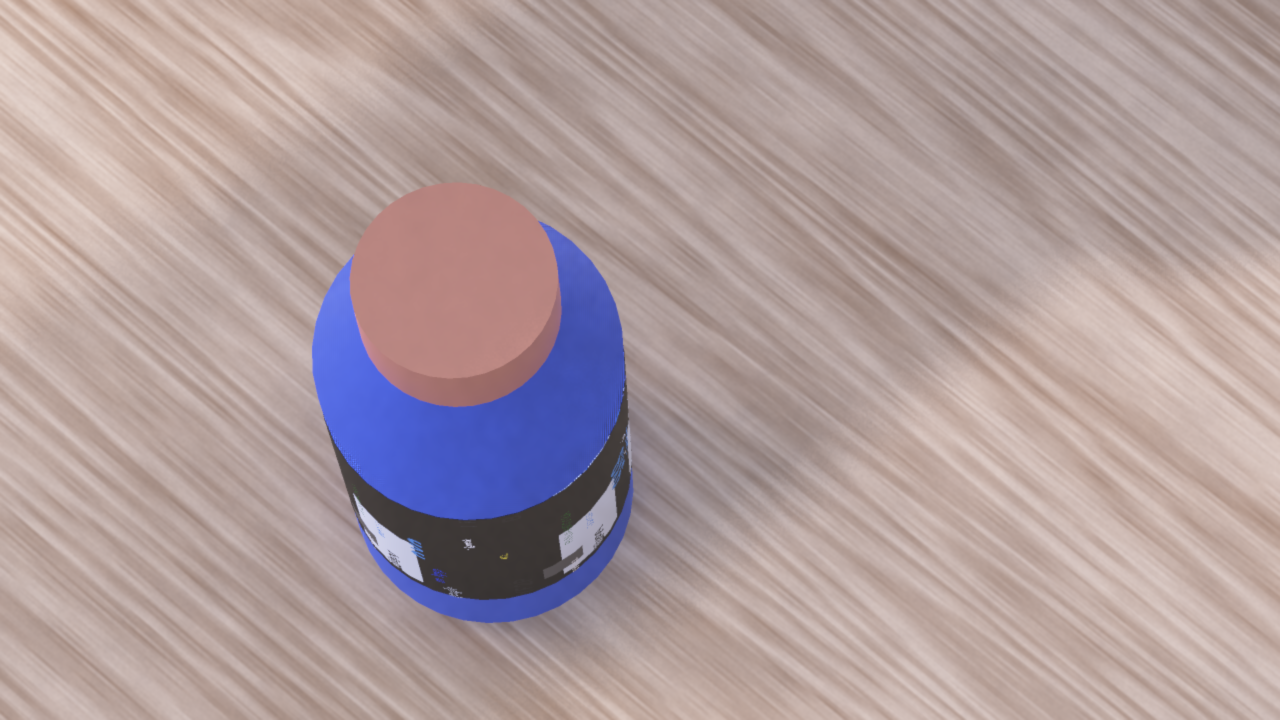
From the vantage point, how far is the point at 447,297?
53.7 cm

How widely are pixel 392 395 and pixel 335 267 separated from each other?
10.3 cm

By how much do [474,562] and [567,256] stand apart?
5.7 centimetres

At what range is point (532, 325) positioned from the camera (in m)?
0.535

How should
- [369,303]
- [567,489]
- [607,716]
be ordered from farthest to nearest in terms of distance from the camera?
[607,716] → [567,489] → [369,303]

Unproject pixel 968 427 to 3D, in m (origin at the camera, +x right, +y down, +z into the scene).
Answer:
(0.056, 0.011, 0.637)

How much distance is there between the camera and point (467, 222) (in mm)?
540

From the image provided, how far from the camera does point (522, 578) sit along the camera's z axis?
60.4 cm

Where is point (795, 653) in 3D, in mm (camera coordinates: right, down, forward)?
(26, 49, 625)

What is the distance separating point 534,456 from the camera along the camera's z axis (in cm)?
55.7

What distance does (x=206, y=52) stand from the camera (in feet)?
2.172

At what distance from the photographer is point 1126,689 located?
2.039 feet

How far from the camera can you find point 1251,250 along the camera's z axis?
646 millimetres

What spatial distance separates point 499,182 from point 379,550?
76 millimetres

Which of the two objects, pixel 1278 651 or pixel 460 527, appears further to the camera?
pixel 1278 651

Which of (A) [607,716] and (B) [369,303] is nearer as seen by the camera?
(B) [369,303]

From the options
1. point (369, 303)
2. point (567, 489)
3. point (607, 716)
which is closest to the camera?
point (369, 303)

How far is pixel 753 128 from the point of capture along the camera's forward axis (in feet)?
2.150

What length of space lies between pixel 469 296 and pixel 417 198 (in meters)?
0.017

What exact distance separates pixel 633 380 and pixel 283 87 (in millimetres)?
83

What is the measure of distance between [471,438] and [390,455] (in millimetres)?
14

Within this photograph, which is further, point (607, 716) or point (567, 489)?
point (607, 716)

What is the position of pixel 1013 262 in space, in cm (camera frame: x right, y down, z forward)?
(6.5, -1.7, 64.6)
